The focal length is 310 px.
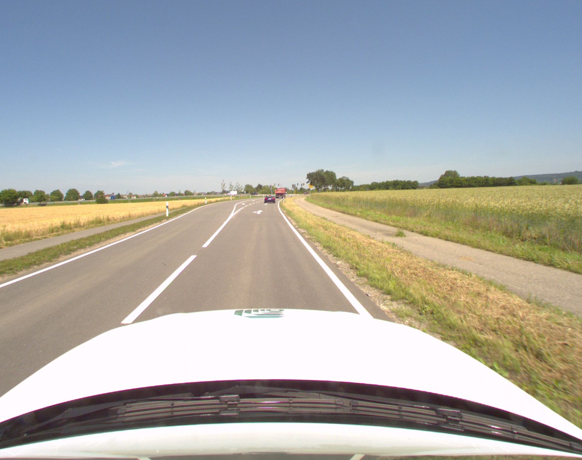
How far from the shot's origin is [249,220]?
17.1 meters

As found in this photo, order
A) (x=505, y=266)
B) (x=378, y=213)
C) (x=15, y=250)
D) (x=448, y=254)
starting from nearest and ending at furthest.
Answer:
(x=505, y=266) < (x=448, y=254) < (x=15, y=250) < (x=378, y=213)

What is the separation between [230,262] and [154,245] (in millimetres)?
3558

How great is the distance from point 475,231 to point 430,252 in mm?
4107

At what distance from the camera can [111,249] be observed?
8.28 m

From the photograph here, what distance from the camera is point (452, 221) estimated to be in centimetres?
1396

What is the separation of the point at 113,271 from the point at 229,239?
4565mm

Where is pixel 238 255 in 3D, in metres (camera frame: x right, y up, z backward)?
(-1.31, -0.61, -7.51)

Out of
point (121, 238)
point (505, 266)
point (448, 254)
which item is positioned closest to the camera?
point (505, 266)

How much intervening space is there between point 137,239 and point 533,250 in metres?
11.4

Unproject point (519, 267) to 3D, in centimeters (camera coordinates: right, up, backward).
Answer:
(502, -76, -768)

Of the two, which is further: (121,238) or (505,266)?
(121,238)

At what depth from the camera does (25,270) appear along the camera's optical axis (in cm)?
598

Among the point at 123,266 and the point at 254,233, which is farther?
the point at 254,233

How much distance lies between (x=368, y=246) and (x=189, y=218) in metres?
12.8

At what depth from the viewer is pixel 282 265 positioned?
6.51 metres

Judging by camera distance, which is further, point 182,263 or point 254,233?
point 254,233

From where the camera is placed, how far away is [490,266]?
7689 millimetres

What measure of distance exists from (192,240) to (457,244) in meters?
8.55

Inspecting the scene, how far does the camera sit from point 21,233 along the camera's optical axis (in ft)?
49.6

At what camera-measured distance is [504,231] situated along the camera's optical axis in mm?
11712

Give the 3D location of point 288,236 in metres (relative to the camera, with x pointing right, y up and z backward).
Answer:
(-0.14, -0.19, -11.01)

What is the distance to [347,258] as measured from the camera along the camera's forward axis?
7.24 meters
